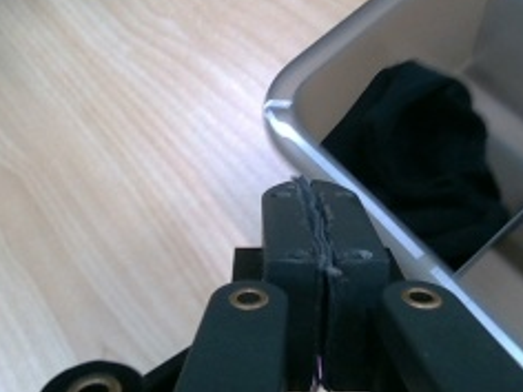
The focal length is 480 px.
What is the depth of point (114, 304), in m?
0.22
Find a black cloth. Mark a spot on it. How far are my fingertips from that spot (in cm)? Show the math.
Where the fingertips would meet: pixel (305, 224), depth ≈ 11.2 cm
Black cloth: pixel (406, 140), depth ≈ 16.9 cm
Ahead = object depth - fingertip depth = 16.9 - 11.2 = 5.7 cm
Right of the fingertips ≈ 4.0 cm
Down from the fingertips ≈ -2.6 cm
Total distance = √(ahead² + right² + down²) = √(5.7² + 4.0² + (-2.6)²) = 7.4 cm
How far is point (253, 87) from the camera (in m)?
0.26
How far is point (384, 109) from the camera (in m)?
0.17
